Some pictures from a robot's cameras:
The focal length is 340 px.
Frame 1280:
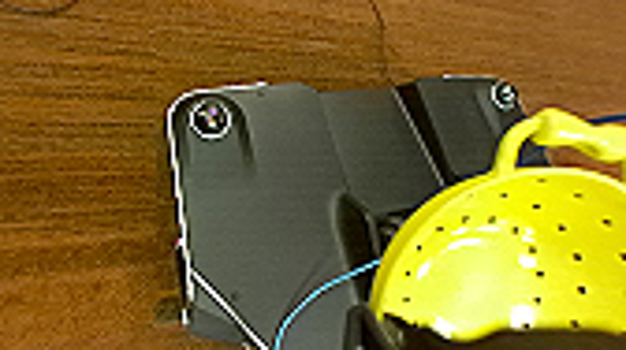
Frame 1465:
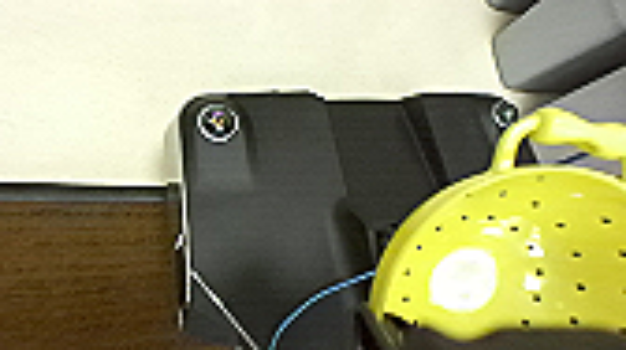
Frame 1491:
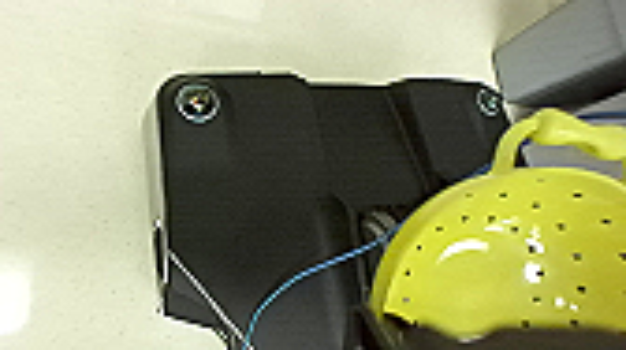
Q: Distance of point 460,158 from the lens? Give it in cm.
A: 58.5 centimeters.
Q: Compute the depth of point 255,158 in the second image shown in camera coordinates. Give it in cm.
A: 46.9 centimeters.
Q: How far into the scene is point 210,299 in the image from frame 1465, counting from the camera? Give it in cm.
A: 38.9 centimeters.
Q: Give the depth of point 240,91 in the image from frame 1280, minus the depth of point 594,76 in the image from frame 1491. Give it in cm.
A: -38.5 centimeters.
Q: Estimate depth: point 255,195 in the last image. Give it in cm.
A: 44.1 centimeters.
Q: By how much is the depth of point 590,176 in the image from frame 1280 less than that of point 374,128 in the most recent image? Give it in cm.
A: 46.9 centimeters.
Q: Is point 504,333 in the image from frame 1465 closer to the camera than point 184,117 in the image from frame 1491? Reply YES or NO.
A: YES.
